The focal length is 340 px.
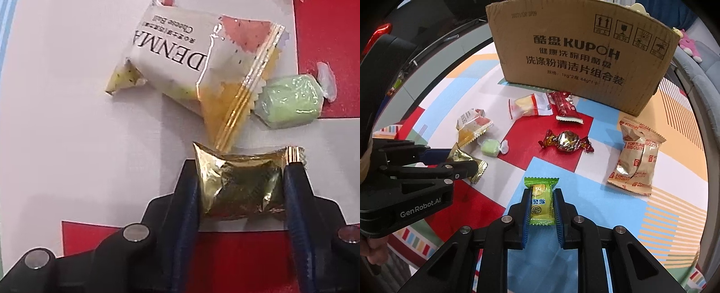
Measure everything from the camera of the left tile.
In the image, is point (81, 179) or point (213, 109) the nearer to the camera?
point (213, 109)

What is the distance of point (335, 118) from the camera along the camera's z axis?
0.13 meters

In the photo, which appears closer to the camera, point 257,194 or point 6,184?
point 257,194

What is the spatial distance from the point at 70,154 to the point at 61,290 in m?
0.08

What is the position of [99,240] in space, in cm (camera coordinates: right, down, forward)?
(-3.6, 4.2, 14.2)

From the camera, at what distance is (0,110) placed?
15.3 centimetres

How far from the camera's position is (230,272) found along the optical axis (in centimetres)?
13.5

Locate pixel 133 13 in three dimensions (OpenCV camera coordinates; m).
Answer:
(-0.023, -0.060, 0.148)

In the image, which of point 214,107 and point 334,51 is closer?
point 214,107

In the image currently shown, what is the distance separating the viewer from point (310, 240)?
7.9 centimetres

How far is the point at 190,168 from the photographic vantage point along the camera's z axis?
0.381 feet

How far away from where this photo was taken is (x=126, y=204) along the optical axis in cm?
14.2

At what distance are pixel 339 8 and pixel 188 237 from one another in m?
0.12

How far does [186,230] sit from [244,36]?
2.66 inches

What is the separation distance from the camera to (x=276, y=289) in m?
0.13

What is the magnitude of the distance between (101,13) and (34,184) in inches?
3.40

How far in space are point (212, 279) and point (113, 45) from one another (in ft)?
0.36

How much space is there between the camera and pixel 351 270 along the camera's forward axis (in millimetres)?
69

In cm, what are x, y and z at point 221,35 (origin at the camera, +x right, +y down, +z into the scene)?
(1.4, -3.7, 10.9)

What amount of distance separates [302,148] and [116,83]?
0.257ft

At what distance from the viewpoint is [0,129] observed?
6.01 inches
